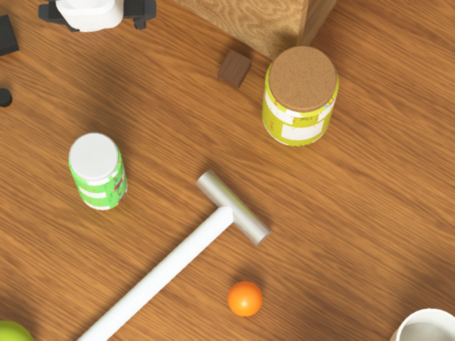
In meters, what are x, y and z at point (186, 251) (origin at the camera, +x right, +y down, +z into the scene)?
(-0.051, 0.100, 1.781)

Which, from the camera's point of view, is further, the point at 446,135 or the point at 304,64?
the point at 446,135

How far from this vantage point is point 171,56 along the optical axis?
1.872 metres

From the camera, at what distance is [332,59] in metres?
1.873

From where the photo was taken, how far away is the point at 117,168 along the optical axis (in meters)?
1.694

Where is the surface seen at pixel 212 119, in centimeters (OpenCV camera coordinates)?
(-1.9, -6.5, 185.1)

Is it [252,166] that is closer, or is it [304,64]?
[304,64]

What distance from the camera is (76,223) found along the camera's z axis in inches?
71.45

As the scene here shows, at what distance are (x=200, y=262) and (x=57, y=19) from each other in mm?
434

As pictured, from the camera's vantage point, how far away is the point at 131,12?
4.884 feet

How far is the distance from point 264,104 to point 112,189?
217mm

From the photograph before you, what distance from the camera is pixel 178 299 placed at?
1791 mm

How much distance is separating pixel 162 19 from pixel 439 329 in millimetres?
535

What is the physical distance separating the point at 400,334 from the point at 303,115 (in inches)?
11.93

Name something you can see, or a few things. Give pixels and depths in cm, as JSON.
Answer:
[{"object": "hammer", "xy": [183, 253], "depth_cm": 178.0}, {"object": "ball", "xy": [244, 298], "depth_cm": 174.9}]

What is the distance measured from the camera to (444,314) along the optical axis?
66.84 inches

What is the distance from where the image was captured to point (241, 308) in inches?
68.99
